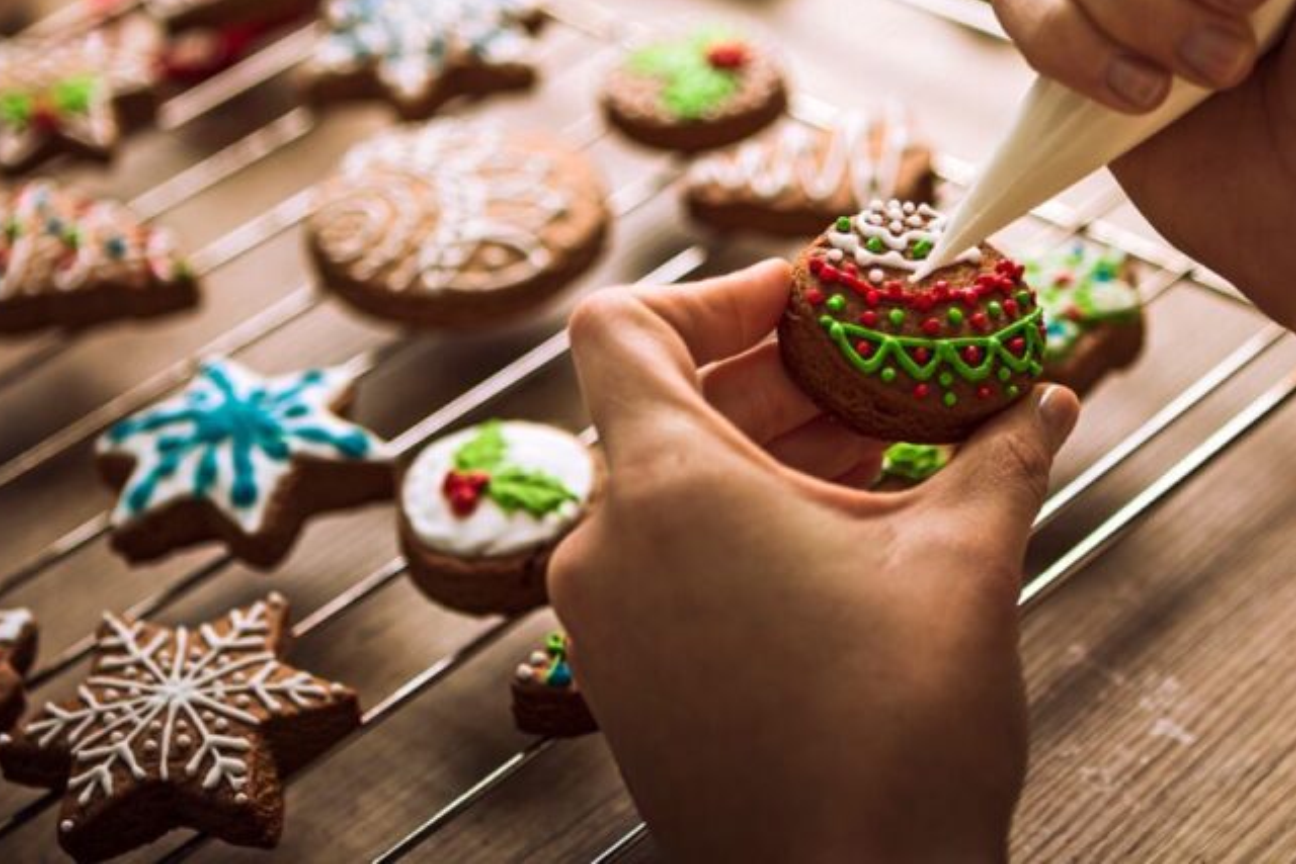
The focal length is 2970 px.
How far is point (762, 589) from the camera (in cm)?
52.0
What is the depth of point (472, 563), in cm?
62.7
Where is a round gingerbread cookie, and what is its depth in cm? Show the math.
Position in the image: (456, 221)
Endpoints: (310, 237), (606, 207)
Size in the image = √((606 - 310)² + (237 - 207)²) = 298 px
Real size ≈ 7.3 cm
Distance from the camera = focal length × real size / size in the image = 2970 × 7.3 / 298 = 72.8 cm
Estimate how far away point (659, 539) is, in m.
0.526
